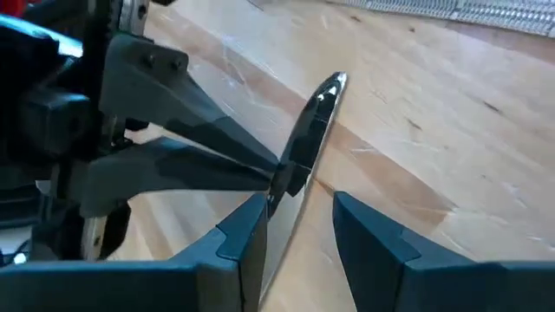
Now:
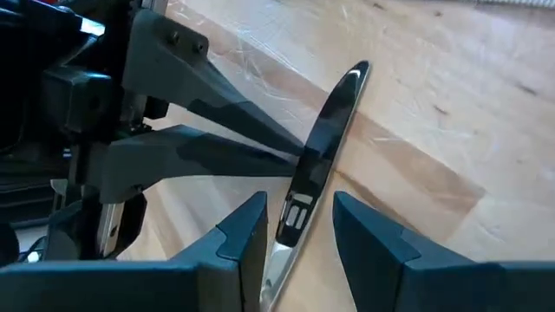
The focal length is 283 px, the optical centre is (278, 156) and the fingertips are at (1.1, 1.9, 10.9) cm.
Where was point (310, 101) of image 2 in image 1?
[291, 110]
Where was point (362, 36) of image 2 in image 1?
[340, 48]
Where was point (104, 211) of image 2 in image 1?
[86, 223]
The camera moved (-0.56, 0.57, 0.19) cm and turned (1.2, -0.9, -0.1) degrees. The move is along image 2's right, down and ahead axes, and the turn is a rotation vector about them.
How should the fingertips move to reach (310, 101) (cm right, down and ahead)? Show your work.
Match in image 1: (291, 110)
Lens distortion: small
With the camera's turn undone = (291, 110) rotated by (-1.2, 0.9, 0.1) degrees = (295, 116)
Parallax in x = 295 − 310 = -15 px
Pixels from centre = 295 − 278 = 17 px
Depth = (focal length × move right − pixels from centre × move ahead) / parallax = (283 × (-0.56) − 17 × 0.19) / (-15) = (-158.48 − 3.23) / (-15) = -161.71 / (-15) = 10.8 cm
Right of the camera = (x − centre x) × depth / focal length = (310 − 278) × 10.8 / 283 = 1.2 cm
Down from the camera = (y − centre y) × depth / focal length = (101 − 156) × 10.8 / 283 = -2.1 cm
From the fingertips = (right, down, depth) − fingertips = (1.2, -2.1, 10.8) − (1.1, 1.9, 10.9) = (0.1, -4.0, -0.1) cm
Between the fingers? no
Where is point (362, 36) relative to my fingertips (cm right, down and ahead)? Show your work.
Match in image 1: (340, 48)
Lens distortion: small
With the camera's turn undone = (340, 48) rotated by (-1.2, 0.9, 0.1) degrees = (344, 54)
Parallax in x = 344 − 362 = -18 px
Pixels from centre = 344 − 278 = 66 px
Depth = (focal length × move right − pixels from centre × move ahead) / parallax = (283 × (-0.56) − 66 × 0.19) / (-18) = (-158.48 − 12.54) / (-18) = -171.02 / (-18) = 9.5 cm
Right of the camera = (x − centre x) × depth / focal length = (362 − 278) × 9.5 / 283 = 2.8 cm
Down from the camera = (y − centre y) × depth / focal length = (36 − 156) × 9.5 / 283 = -4.0 cm
From the fingertips = (right, down, depth) − fingertips = (2.8, -4.0, 9.5) − (1.1, 1.9, 10.9) = (1.7, -5.9, -1.4) cm
Between the fingers? no
